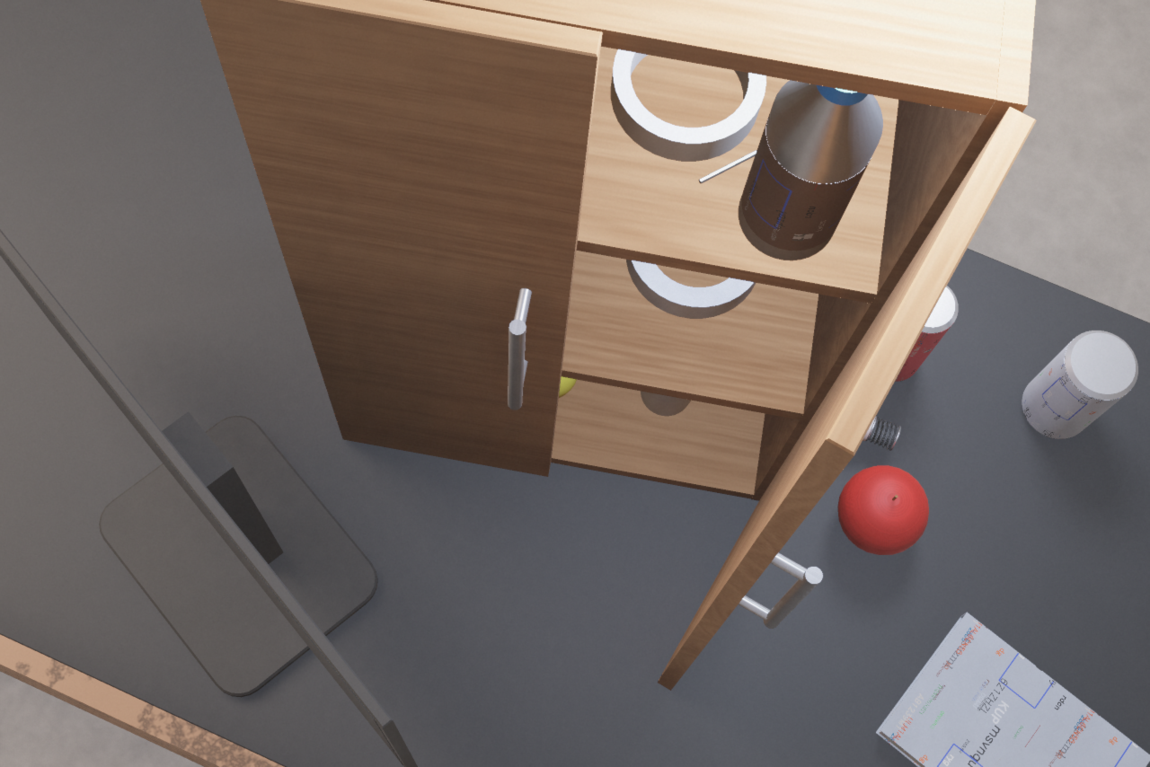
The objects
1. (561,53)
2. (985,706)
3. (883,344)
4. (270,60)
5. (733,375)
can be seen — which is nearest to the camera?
(883,344)

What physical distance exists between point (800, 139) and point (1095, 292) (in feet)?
5.415

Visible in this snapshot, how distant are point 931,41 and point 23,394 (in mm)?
968

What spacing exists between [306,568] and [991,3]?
82.6cm

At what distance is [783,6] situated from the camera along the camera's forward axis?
71.1cm

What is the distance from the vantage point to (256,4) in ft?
2.318

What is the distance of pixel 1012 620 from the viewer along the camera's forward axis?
1347mm

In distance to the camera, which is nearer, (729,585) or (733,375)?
(729,585)

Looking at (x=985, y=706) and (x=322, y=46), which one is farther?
(x=985, y=706)

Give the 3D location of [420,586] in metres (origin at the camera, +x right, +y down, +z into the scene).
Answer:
(-0.140, 0.183, 1.330)

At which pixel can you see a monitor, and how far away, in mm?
(204,563), 1318 mm

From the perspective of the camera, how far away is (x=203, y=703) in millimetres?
1286

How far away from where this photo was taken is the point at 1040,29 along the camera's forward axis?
2464mm

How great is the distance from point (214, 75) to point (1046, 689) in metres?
0.994

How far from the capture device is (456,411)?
1235mm

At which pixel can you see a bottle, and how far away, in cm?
(808, 168), 81.5 cm

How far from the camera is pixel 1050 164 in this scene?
2377 millimetres

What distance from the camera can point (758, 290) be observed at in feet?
3.848

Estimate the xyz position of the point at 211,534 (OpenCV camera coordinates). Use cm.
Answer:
(-32.6, 13.6, 132.7)
